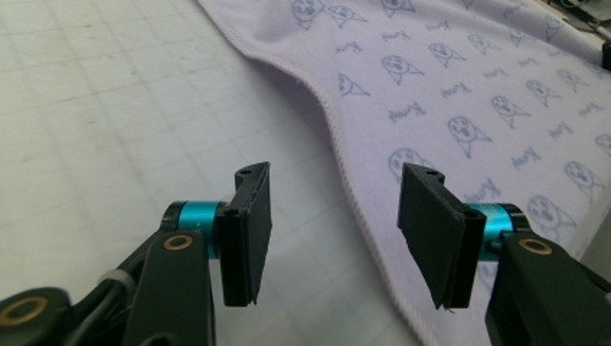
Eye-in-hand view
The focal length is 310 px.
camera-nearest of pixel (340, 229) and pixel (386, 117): pixel (340, 229)
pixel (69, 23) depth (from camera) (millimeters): 153
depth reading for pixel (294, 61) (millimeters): 170
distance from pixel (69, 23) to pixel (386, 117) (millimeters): 168
